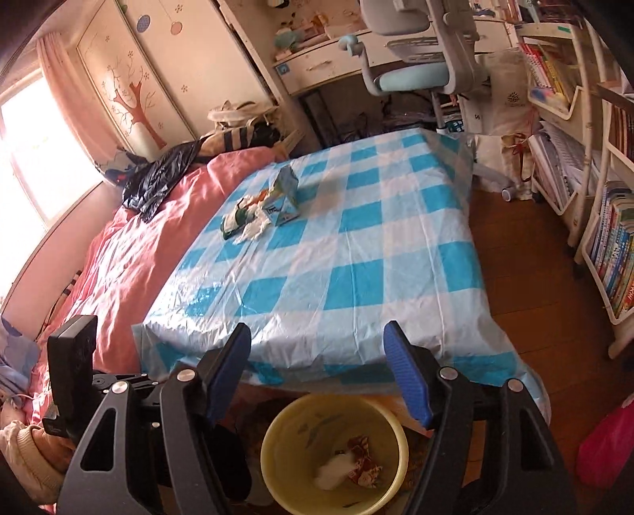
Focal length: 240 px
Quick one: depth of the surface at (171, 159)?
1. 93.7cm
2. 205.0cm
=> 1. 93.7cm
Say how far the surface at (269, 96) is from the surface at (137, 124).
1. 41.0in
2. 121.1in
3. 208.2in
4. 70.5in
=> 1. 41.0in
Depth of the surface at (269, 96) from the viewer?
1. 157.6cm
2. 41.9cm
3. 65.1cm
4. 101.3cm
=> 4. 101.3cm
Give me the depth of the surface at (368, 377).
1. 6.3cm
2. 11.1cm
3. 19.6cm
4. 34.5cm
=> 3. 19.6cm
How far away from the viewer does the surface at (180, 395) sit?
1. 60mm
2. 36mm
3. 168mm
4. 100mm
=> 1. 60mm
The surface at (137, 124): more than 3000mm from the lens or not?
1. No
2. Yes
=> 1. No
